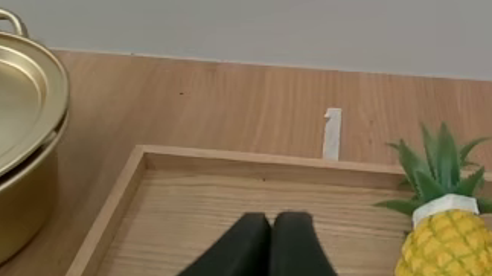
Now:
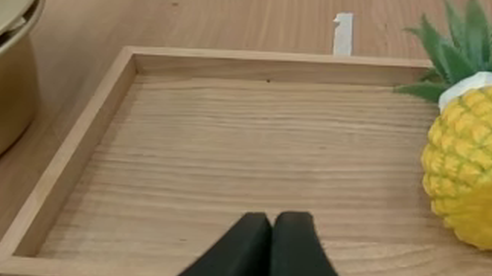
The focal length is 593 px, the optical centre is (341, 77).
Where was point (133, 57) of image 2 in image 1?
[144, 155]
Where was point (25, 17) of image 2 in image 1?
[55, 130]
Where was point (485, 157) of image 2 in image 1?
out of view
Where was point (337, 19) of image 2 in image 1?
[327, 114]
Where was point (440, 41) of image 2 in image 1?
[416, 166]
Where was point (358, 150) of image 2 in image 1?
[342, 252]
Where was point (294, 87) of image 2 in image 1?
[287, 187]
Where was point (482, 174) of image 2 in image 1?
out of view
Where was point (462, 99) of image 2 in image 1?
[431, 221]
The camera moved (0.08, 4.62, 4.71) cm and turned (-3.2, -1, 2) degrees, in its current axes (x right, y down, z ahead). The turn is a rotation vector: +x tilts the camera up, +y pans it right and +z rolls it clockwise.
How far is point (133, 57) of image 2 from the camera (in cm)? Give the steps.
Same point in image 1: (144, 155)
Lens distortion: small
With the camera's turn undone = (144, 155) rotated by (3.2, 1, -2) degrees = (159, 128)
Disparity in y = 128 - 57 = 71 px
Pixels from centre = 128 - 77 = 51 px
Depth = (focal length * move down - pixels from centre * move ahead) / disparity = (593 * 4.62 - 51 * 4.71) / 71 = (2739.66 - 240.21) / 71 = 2499.45 / 71 = 35.2 cm
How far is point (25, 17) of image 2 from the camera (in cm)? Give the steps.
Same point in image 1: (55, 130)
Lens distortion: small
With the camera's turn undone = (55, 130) rotated by (3.2, 1, -2) degrees = (70, 106)
Disparity in y = 106 - 17 = 89 px
Pixels from centre = 106 - 77 = 29 px
Depth = (focal length * move down - pixels from centre * move ahead) / disparity = (593 * 4.62 - 29 * 4.71) / 89 = (2739.66 - 136.59) / 89 = 2603.07 / 89 = 29.2 cm
